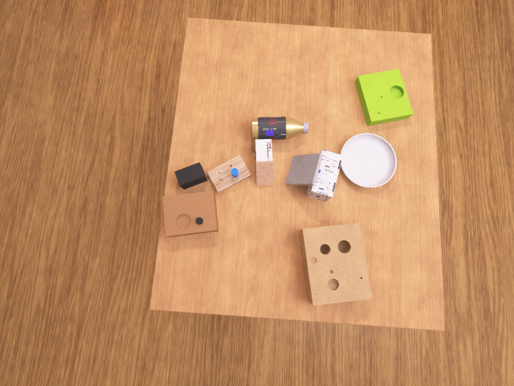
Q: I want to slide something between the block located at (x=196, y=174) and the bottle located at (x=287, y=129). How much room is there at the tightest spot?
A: 0.154 metres.
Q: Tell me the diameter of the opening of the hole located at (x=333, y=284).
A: 0.027 metres.
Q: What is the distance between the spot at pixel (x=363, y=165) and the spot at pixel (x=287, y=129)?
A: 0.234 metres.
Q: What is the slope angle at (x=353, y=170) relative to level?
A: 0 degrees.
